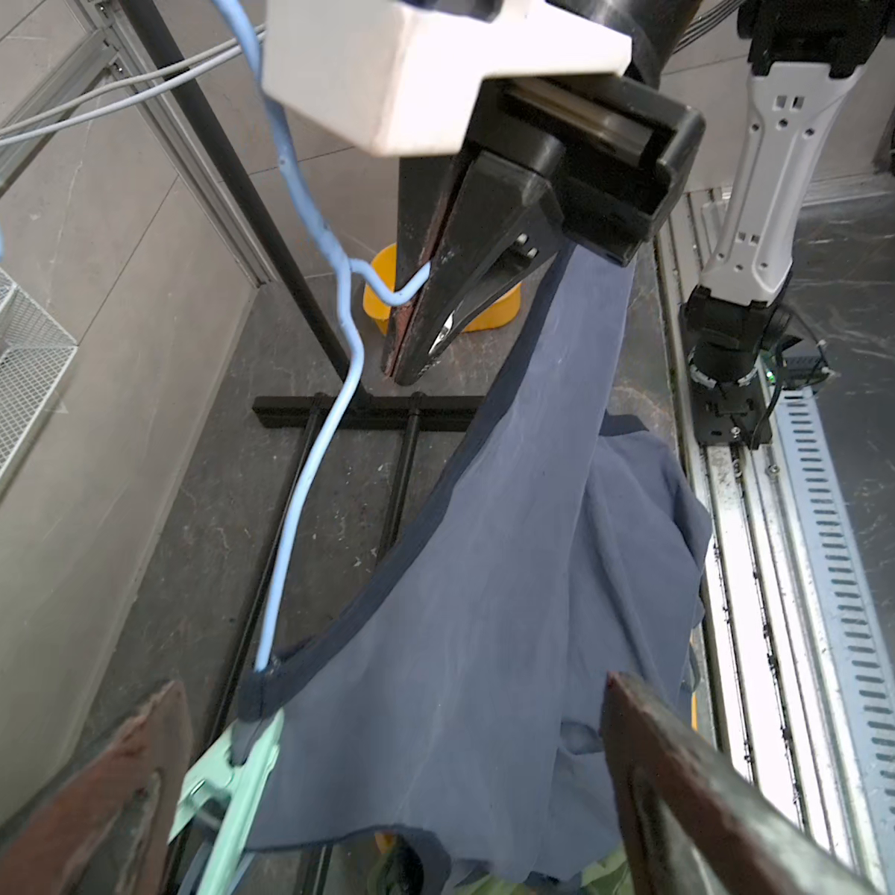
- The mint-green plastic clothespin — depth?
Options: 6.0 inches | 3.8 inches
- 6.0 inches
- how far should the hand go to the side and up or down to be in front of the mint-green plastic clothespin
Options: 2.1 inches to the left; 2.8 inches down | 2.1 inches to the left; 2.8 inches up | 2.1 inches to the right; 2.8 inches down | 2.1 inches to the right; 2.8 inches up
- 2.1 inches to the left; 2.8 inches down
